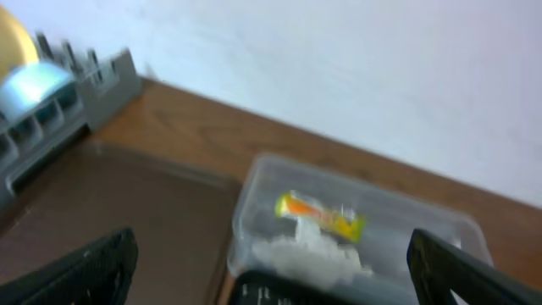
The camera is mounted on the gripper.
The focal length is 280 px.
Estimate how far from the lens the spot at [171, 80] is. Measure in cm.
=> 62 centimeters.
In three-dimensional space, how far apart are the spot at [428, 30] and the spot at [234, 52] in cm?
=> 34 centimeters.
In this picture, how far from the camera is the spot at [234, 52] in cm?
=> 54 centimeters.
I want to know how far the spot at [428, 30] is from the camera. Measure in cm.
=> 43 centimeters.
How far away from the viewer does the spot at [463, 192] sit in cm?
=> 56 centimeters.
